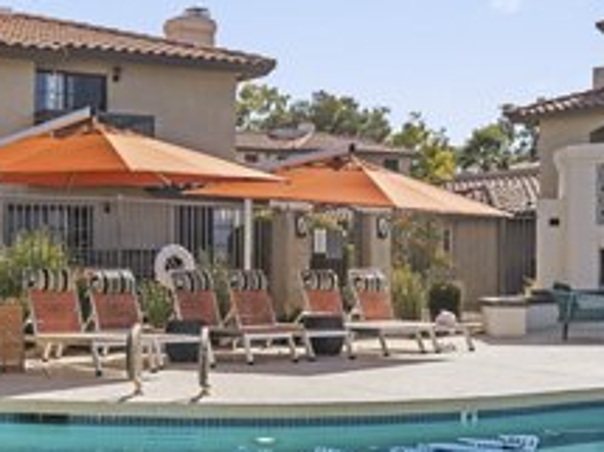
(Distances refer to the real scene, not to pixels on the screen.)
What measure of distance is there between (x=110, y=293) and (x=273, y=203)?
4.28 meters

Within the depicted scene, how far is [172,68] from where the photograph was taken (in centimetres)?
2606

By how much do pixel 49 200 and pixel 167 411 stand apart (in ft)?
34.8

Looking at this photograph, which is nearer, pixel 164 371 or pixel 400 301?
pixel 164 371

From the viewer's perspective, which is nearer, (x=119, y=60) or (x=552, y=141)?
(x=119, y=60)

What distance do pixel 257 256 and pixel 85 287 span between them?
5.95 metres

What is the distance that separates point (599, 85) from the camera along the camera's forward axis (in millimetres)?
35446

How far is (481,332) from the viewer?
67.7 ft

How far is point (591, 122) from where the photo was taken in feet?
107

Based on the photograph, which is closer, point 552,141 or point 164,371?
point 164,371

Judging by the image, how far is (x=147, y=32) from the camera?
28.4 metres

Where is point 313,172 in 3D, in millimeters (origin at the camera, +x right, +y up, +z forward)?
(125, 665, 15685)

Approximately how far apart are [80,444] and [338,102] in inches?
2385

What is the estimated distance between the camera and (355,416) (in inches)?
412

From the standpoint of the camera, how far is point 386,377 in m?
12.5

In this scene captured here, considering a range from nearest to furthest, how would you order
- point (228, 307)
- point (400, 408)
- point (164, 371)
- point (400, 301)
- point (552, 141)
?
1. point (400, 408)
2. point (164, 371)
3. point (228, 307)
4. point (400, 301)
5. point (552, 141)

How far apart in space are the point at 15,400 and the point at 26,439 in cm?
55

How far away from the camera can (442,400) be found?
10837 millimetres

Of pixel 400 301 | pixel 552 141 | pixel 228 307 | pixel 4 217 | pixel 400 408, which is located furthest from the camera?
pixel 552 141

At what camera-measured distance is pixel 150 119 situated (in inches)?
1007

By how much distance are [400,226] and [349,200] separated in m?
10.5

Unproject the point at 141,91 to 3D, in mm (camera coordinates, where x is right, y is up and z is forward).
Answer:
(-3362, 2833, 25792)

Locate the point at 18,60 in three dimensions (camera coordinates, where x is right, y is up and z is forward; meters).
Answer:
(-5.58, 3.28, 23.96)
